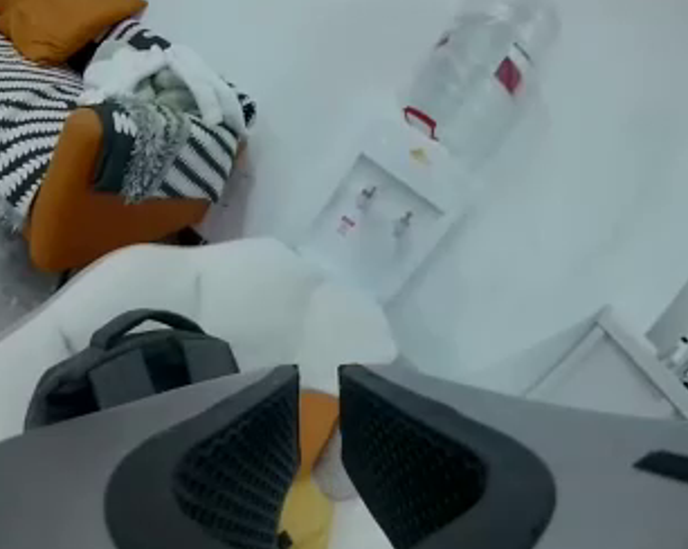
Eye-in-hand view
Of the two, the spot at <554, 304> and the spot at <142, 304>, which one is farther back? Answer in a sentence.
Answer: Out of the spot at <554, 304> and the spot at <142, 304>, the one further from the camera is the spot at <554, 304>.
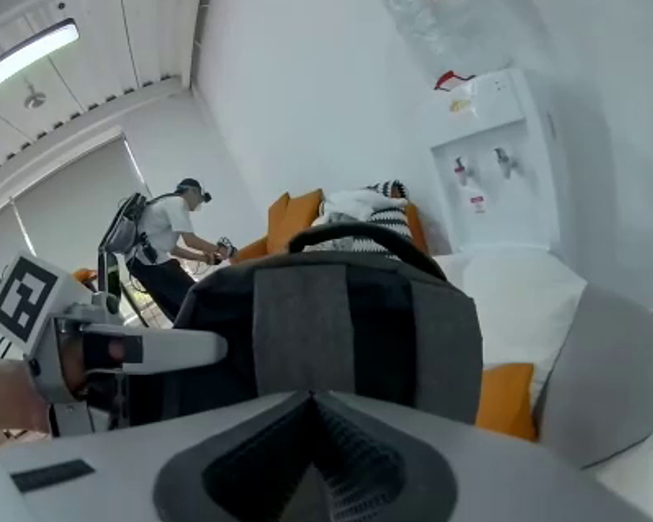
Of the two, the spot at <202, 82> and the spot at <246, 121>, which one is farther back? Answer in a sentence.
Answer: Out of the spot at <202, 82> and the spot at <246, 121>, the one further from the camera is the spot at <202, 82>.
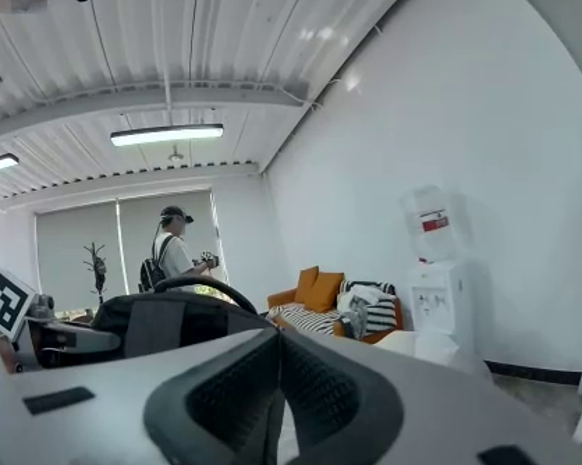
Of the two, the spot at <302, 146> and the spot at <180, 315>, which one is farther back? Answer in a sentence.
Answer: Out of the spot at <302, 146> and the spot at <180, 315>, the one further from the camera is the spot at <302, 146>.
